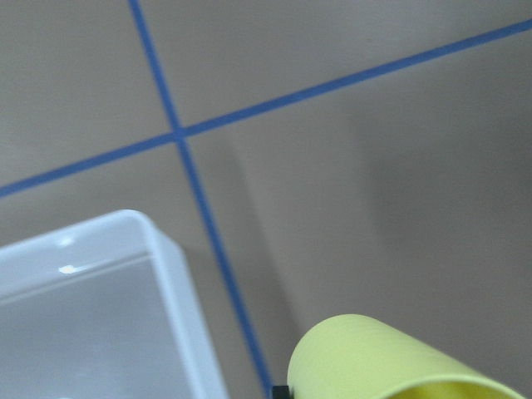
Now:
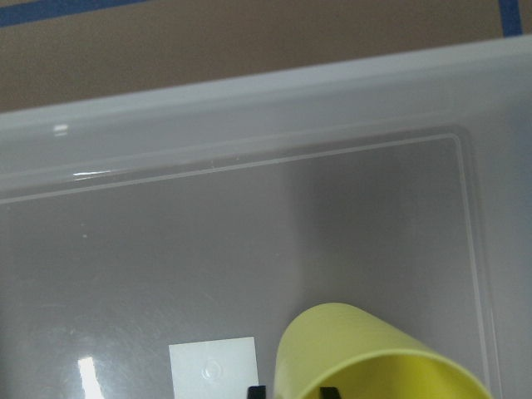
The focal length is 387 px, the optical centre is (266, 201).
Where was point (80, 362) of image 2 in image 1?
out of view
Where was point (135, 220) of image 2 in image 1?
[20, 332]
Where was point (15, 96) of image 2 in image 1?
out of view
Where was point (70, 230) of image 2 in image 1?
out of view
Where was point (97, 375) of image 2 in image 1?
out of view
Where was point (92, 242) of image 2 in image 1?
out of view
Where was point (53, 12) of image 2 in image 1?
out of view
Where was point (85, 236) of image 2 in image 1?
out of view
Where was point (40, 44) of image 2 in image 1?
out of view
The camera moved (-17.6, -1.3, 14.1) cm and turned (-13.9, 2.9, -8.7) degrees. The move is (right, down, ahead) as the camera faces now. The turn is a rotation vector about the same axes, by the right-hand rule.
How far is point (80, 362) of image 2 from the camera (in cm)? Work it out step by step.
In image 1: out of view, so can't triangulate
Estimated depth ≈ 20.6 cm
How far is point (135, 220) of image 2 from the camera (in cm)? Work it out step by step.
In image 1: (20, 332)
Lens distortion: small
Corrected for the turn = (20, 332) rotated by (13.9, -2.9, 8.7) degrees = (-8, 197)
Shift in x = -8 - 135 = -143 px
Pixels from centre = -8 - 266 = -274 px
Depth = (focal length × move right - pixels from centre × move ahead) / shift = (387 × (-17.6) - (-274) × 14.1) / (-143) = (-6811.2 - (-3863.4)) / (-143) = -2947.8 / (-143) = 20.6 cm
